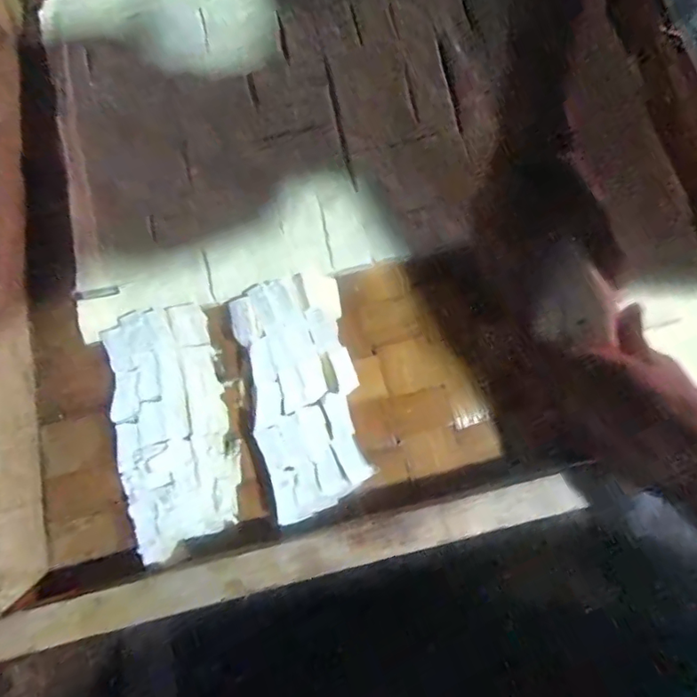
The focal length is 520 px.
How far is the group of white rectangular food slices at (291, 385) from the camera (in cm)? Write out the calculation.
Endpoints: (279, 279), (325, 511)
Physical size ≈ 17.9 cm
Apparent size = √((325 - 279)² + (511 - 279)²) = 237 px
Distance from the camera = focal length × physical size / apparent size = 520 × 17.9 / 237 = 39.3 cm
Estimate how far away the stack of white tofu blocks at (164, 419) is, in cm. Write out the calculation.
Endpoints: (145, 310), (201, 538)
Physical size ≈ 17.4 cm
Apparent size = √((201 - 145)² + (538 - 310)²) = 235 px
Distance from the camera = focal length × physical size / apparent size = 520 × 17.4 / 235 = 38.5 cm
